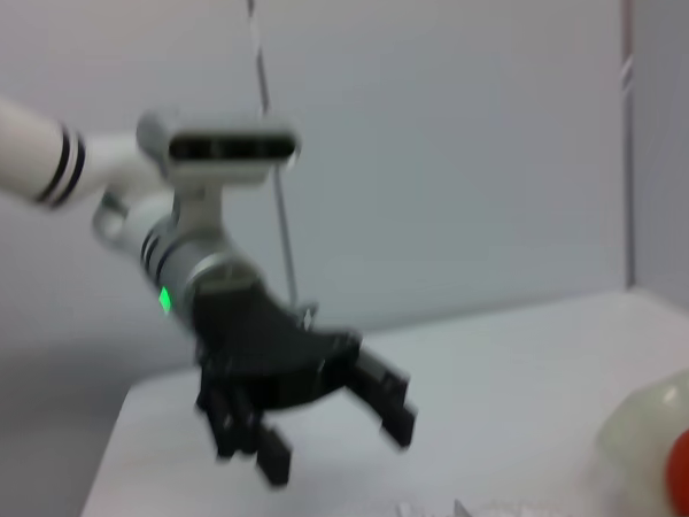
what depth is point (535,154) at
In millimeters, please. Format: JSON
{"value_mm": 803}
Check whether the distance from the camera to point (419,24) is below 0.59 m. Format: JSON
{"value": false}
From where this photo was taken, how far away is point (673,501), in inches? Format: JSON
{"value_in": 16.1}
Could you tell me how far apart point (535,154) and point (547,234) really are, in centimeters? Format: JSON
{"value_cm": 9.8}
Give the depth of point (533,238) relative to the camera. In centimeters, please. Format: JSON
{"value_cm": 82.9}
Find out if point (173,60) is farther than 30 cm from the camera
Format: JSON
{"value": true}
